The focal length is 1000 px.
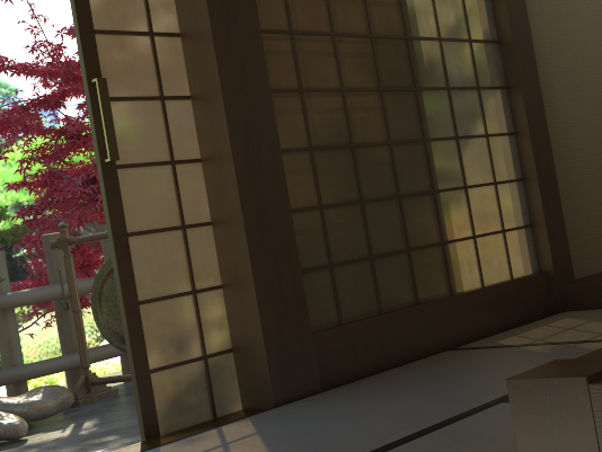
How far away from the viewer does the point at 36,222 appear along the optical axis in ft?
24.4

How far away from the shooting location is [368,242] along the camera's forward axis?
4.38m

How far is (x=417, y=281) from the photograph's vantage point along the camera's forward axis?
4575 mm

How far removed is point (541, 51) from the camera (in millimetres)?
5529

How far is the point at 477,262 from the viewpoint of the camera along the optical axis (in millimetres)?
4900

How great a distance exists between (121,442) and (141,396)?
753 millimetres

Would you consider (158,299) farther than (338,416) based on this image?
Yes

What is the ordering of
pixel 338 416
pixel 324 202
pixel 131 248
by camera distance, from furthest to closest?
1. pixel 324 202
2. pixel 131 248
3. pixel 338 416

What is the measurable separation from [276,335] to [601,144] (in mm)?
2907

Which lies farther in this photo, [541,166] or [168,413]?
[541,166]

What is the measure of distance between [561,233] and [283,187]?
1997mm

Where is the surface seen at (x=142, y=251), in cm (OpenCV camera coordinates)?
(-58, 9, 372)

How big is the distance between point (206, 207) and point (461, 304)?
4.67 feet

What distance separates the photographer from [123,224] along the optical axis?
3660 millimetres

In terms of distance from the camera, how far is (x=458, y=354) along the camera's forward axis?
4.27 meters

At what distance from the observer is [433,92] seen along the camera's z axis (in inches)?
190

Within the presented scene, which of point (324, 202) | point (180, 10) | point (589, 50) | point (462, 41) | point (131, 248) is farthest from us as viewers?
point (589, 50)

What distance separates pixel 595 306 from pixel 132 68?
106 inches

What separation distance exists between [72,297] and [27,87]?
467cm

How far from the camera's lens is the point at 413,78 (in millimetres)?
4742

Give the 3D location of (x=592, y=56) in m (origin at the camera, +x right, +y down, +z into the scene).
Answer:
(1.76, -1.02, 5.92)

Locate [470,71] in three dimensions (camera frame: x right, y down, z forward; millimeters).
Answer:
(871, -794, 5068)

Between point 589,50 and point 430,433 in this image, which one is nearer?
point 430,433
